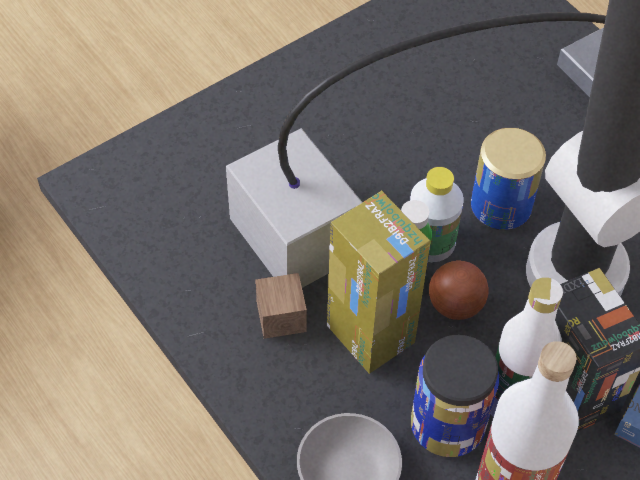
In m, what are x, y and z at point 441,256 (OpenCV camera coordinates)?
(0.142, 0.019, 1.472)

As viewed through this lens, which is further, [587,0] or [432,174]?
[587,0]

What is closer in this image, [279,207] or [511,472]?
[511,472]

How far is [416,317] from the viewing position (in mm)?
1366

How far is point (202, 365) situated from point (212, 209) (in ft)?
0.697

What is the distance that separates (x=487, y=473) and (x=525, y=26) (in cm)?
69.7

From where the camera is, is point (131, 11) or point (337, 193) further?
point (131, 11)

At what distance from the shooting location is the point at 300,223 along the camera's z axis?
1.376 meters

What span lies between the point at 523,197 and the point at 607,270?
0.414 feet

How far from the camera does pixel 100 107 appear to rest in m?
2.588

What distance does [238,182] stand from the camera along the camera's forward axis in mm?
1408

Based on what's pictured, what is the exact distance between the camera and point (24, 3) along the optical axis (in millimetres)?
2749

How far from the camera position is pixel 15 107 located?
2585mm

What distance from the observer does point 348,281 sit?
4.266ft

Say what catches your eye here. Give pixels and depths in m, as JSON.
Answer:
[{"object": "bottle", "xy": [533, 422], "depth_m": 1.125}, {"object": "cube", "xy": [281, 305], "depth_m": 1.386}]

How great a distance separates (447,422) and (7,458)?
1122 mm

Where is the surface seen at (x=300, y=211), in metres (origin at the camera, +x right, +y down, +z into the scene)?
(-0.021, -0.031, 1.385)

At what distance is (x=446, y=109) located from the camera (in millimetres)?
1608
